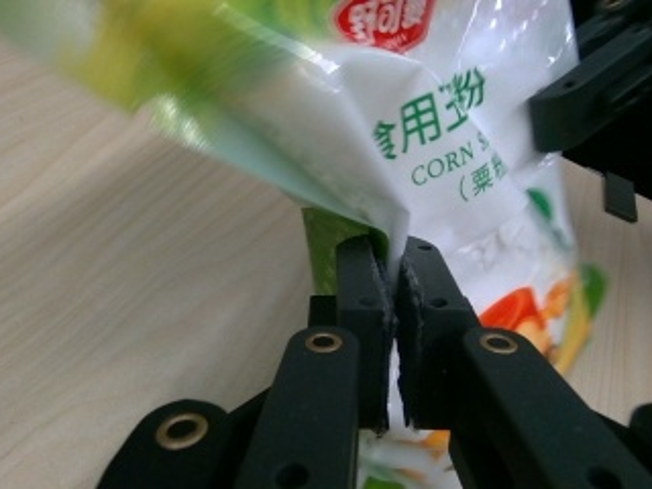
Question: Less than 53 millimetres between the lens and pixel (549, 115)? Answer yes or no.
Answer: No

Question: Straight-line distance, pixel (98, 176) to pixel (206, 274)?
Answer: 76 millimetres

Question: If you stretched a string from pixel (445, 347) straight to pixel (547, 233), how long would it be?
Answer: 74 millimetres

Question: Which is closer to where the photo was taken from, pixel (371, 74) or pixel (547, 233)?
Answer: Pixel (371, 74)

